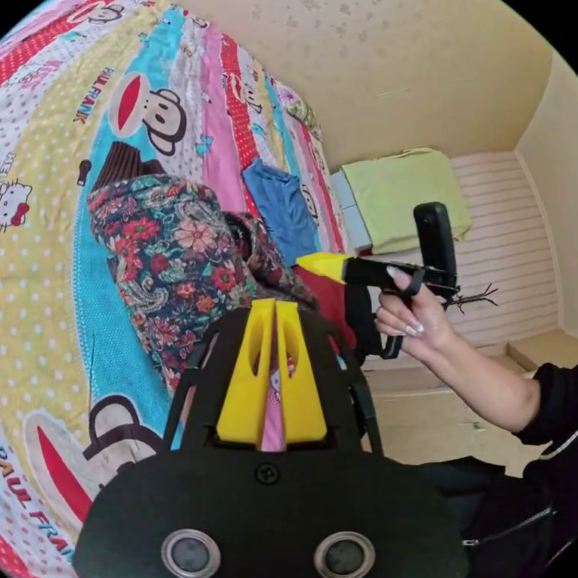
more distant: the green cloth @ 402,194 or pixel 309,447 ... The green cloth @ 402,194.
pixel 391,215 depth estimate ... 1.580 meters.
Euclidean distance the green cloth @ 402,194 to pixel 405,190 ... 0.052 meters.
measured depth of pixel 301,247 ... 0.512 meters.
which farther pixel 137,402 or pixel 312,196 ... Pixel 312,196.
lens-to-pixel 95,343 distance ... 0.141 meters.
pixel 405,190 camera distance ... 1.529 meters.
